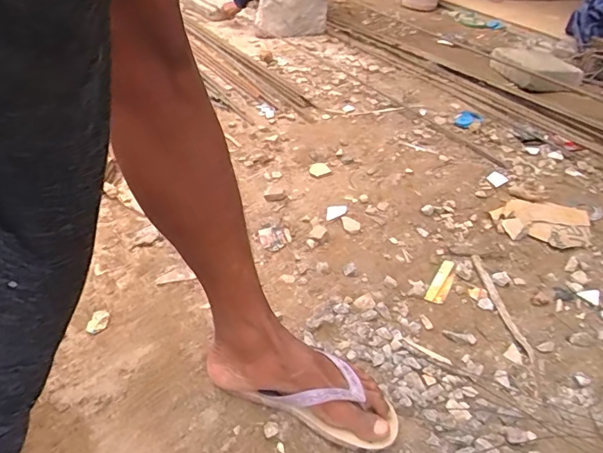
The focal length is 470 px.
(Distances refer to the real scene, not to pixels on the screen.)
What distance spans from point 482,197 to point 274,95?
28.31 inches

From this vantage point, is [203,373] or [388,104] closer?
[203,373]

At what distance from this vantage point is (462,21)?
6.763ft

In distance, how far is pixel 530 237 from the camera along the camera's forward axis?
0.889 meters

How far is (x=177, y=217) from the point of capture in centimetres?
49.4

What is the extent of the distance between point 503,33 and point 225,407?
1937 mm

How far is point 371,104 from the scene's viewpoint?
141.2cm

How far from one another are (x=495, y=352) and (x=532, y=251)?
27.4 cm

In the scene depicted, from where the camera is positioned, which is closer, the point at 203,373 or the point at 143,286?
the point at 203,373

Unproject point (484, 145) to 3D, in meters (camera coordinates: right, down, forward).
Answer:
(0.476, -0.210, 1.193)

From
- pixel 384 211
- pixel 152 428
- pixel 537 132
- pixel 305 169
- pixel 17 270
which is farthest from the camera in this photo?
pixel 537 132

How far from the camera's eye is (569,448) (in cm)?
54.9

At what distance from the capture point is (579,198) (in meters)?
0.976

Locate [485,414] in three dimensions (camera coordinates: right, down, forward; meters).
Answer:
(0.240, 0.245, 0.597)

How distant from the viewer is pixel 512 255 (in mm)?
858

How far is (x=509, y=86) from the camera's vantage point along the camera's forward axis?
57.09 inches

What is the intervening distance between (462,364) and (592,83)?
1276 millimetres

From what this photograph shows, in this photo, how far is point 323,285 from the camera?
80.2 centimetres

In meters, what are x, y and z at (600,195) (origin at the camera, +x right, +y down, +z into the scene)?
(0.659, -0.068, 0.993)

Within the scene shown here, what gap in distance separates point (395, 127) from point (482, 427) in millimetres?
864

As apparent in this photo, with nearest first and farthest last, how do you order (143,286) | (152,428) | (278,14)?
(152,428) < (143,286) < (278,14)

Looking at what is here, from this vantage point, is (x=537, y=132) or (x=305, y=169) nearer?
(x=305, y=169)

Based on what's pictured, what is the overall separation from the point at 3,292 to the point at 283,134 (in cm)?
103.0
